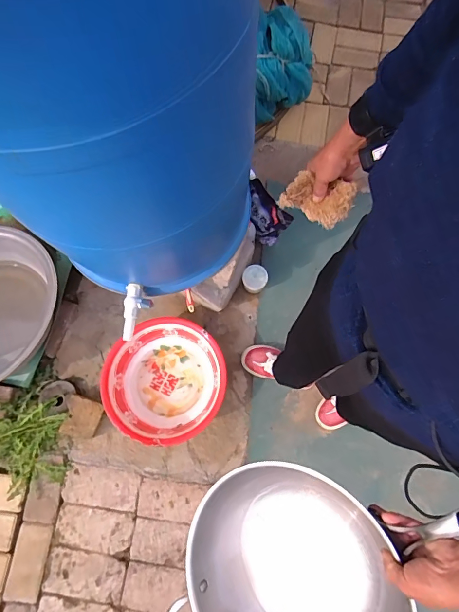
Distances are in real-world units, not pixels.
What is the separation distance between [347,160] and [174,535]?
1.11m

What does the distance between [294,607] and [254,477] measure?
18.6 cm

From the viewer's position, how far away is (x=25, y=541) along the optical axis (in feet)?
3.75

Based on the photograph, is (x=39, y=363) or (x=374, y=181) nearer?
(x=374, y=181)

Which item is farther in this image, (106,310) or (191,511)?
(106,310)

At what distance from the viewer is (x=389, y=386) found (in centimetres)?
39.2

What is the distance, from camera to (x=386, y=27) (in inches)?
59.73

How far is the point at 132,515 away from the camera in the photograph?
1.17m

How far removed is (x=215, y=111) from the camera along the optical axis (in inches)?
27.88

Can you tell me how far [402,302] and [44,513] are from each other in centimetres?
125.9

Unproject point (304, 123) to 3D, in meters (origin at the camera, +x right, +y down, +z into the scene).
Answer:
(0.287, -0.694, 1.424)

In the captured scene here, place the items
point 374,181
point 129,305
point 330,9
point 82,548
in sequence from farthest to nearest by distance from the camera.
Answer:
point 330,9, point 82,548, point 129,305, point 374,181

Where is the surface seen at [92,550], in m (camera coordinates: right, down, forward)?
(-0.388, 0.692, 1.150)

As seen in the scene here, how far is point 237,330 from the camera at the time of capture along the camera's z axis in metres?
1.30

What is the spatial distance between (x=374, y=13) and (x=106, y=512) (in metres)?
2.09

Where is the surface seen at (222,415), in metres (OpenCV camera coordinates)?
(-0.020, 0.341, 1.228)

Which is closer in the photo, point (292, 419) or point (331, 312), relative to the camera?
point (331, 312)

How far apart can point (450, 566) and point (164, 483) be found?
3.018ft

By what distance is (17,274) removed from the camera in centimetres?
133.8

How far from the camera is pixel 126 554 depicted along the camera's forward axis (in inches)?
45.09

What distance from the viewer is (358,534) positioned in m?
0.56

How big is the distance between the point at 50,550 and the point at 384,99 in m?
1.36

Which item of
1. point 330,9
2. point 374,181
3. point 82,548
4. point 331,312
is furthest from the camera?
point 330,9
